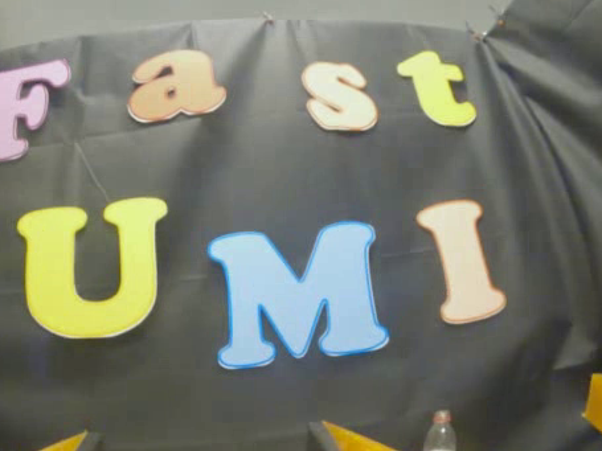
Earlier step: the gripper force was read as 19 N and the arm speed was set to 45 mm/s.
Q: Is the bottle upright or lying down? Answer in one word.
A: Upright
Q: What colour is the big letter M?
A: Light blue
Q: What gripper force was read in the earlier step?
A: 19 N
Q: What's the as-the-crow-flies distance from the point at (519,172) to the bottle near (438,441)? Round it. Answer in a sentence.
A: The point at (519,172) and the bottle near (438,441) are 31 in apart.
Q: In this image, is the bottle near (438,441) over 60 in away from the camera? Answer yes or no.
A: No.
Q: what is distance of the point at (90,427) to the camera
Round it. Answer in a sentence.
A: The depth of the point at (90,427) is 28 in.
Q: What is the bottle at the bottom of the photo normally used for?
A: It is used for holding drinks or other liquids.
